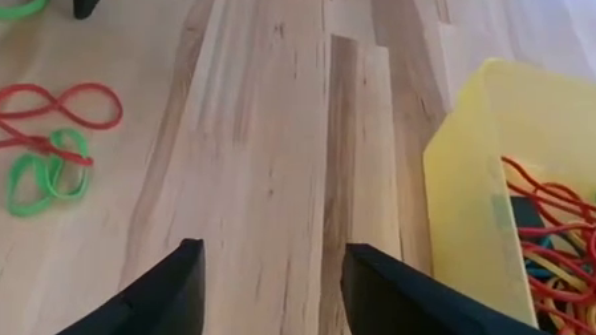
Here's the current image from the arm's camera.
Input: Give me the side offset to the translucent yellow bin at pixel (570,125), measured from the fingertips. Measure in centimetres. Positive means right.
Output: 18.5
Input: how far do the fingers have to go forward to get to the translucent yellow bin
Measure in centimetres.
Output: 15.2
